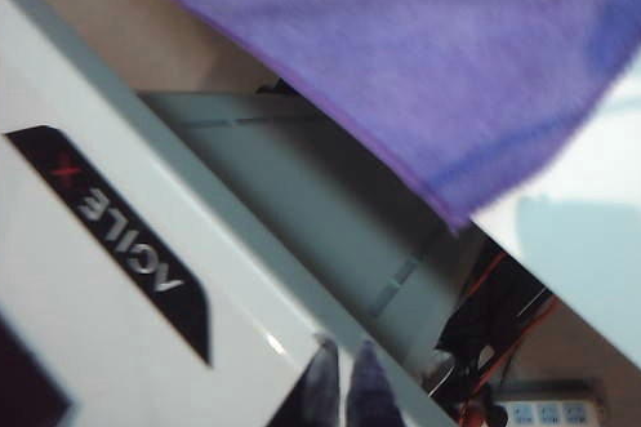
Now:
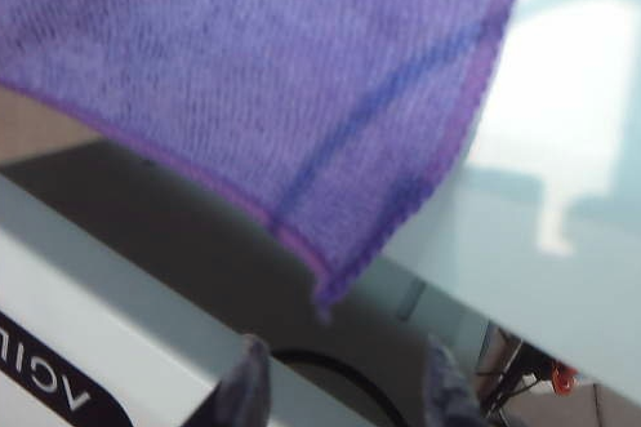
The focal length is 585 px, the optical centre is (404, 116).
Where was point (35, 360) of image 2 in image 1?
[143, 246]
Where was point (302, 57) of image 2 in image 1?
[464, 78]
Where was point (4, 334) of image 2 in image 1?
[121, 220]
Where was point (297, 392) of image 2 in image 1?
[343, 316]
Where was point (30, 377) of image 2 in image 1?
[129, 256]
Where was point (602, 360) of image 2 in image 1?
[594, 315]
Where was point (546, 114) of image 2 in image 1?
[605, 152]
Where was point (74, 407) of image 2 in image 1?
[163, 288]
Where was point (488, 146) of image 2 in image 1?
[563, 163]
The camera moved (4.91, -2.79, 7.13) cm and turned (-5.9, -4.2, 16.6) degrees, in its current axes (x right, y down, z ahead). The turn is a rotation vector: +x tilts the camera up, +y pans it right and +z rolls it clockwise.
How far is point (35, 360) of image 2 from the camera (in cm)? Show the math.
In image 1: (143, 246)
Lens distortion: small
With the camera's turn undone = (143, 246) rotated by (5.9, 4.2, -16.6) degrees = (234, 241)
Disparity in x = 234 - 35 = 199 px
Pixels from centre = 234 - 404 = -170 px
Depth = (focal length * move right - pixels from centre * move ahead) / disparity = (585 * 4.91 - (-170) * 7.13) / 199 = (2872.35 - (-1212.1)) / 199 = 4084.45 / 199 = 20.5 cm
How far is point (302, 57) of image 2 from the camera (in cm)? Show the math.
In image 1: (464, 78)
Lens distortion: small
With the camera's turn undone = (464, 78) rotated by (5.9, 4.2, -16.6) degrees = (486, -5)
Disparity in x = 486 - 302 = 184 px
Pixels from centre = 486 - 404 = 82 px
Depth = (focal length * move right - pixels from centre * move ahead) / disparity = (585 * 4.91 - 82 * 7.13) / 184 = (2872.35 - 584.66) / 184 = 2287.69 / 184 = 12.4 cm
